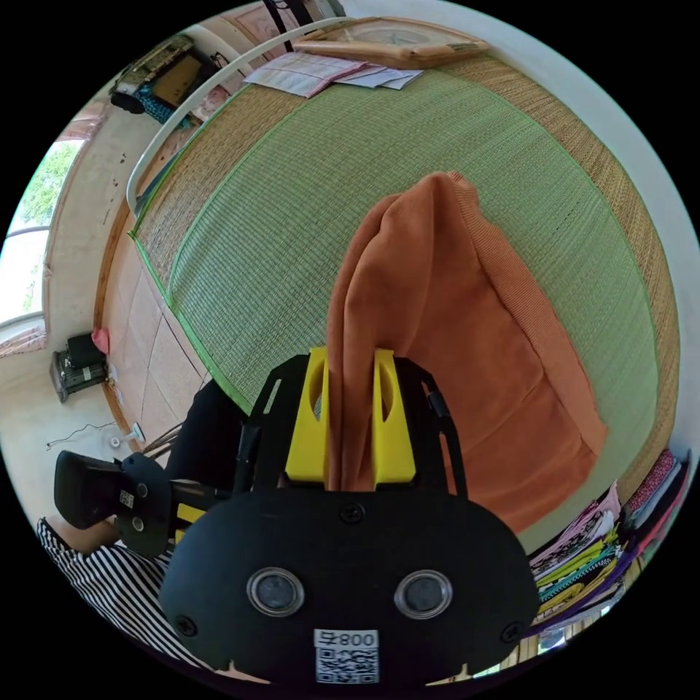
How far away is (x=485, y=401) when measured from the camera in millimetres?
190

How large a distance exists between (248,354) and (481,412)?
1.022 ft

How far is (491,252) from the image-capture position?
0.16 m

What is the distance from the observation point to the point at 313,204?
221 mm

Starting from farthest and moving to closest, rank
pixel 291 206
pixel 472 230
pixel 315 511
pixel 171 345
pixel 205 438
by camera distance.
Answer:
pixel 171 345, pixel 205 438, pixel 291 206, pixel 472 230, pixel 315 511

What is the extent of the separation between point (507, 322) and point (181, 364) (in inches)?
59.64

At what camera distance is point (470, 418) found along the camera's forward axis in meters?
0.20

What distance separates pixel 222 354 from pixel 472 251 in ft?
1.17

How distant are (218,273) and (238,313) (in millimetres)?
79

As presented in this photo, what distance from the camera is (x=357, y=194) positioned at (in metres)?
0.21

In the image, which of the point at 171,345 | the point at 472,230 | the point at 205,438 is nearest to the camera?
the point at 472,230

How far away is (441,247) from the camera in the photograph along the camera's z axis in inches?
6.52

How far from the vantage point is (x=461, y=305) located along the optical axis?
185 mm

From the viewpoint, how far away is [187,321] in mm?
287

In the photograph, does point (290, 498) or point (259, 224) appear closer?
point (290, 498)

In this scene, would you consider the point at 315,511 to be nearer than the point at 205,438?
Yes

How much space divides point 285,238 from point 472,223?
0.22 metres

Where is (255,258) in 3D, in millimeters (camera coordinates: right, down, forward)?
(-136, -134, 248)

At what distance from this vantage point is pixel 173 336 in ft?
3.29

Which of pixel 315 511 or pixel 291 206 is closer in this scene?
pixel 315 511

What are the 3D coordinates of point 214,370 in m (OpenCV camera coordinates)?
(-0.225, 0.025, 0.288)

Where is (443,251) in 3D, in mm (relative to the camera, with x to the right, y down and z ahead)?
(86, -98, 167)

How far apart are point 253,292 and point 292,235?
9.3 cm
